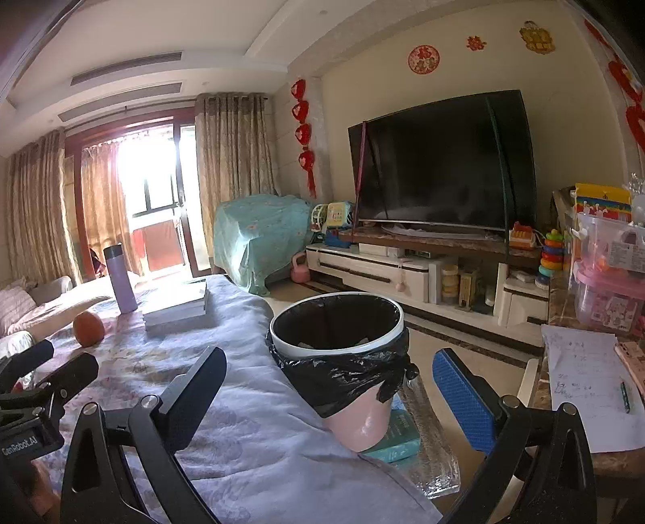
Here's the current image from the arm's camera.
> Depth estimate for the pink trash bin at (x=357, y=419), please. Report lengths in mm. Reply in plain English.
The camera sees the pink trash bin at (x=357, y=419) at a depth of 308mm.
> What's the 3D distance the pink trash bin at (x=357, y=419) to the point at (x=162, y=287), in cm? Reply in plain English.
The real-world distance between the pink trash bin at (x=357, y=419) and the point at (x=162, y=287) is approximately 73.8cm.
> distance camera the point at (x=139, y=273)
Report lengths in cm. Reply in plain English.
From the viewpoint of this photo, the point at (x=139, y=273) is 298.8cm away.
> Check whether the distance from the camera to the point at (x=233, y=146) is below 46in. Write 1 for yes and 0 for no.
0
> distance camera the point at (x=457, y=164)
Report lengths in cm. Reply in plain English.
The distance from the camera to the point at (x=457, y=164) is 105.1cm.
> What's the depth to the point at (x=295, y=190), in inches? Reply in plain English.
Relative to the camera, the point at (x=295, y=190) sits at a depth of 102.3in.
